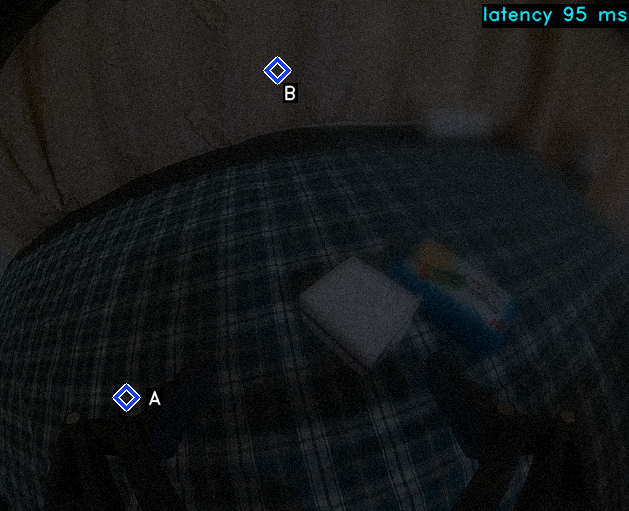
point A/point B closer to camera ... point A
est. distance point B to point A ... 381 mm
